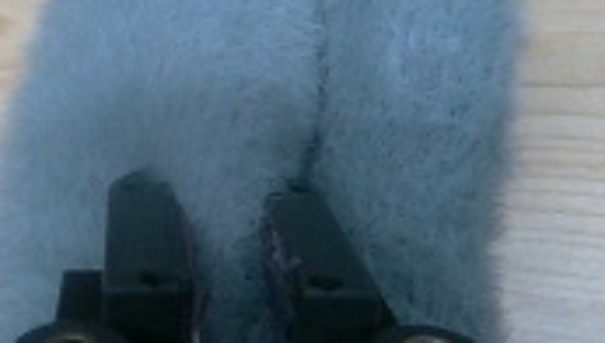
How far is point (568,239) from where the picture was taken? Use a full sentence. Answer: From the viewpoint of this photo, point (568,239) is 17.4 centimetres away.
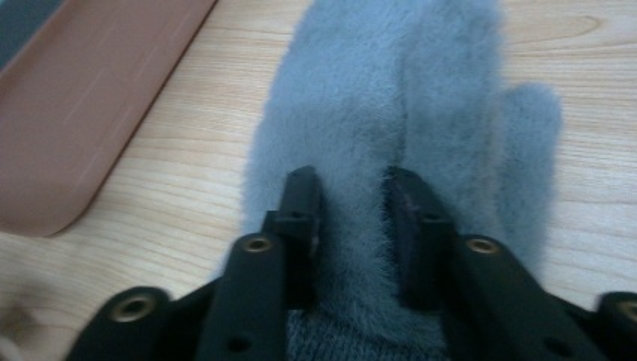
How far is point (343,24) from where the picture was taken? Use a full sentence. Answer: From the viewpoint of this photo, point (343,24) is 16.1 centimetres away.
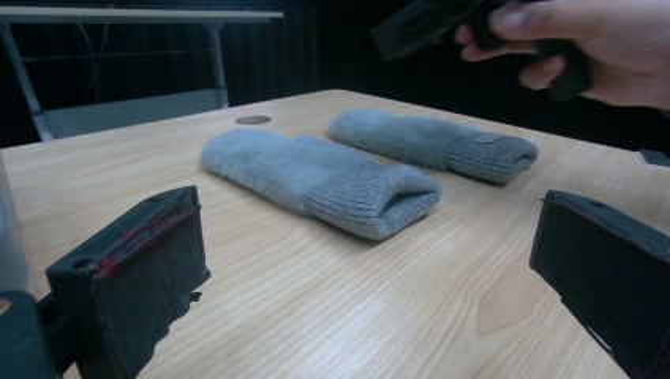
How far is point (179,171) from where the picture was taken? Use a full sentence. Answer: From the viewpoint of this photo, point (179,171) is 32.6 centimetres away.
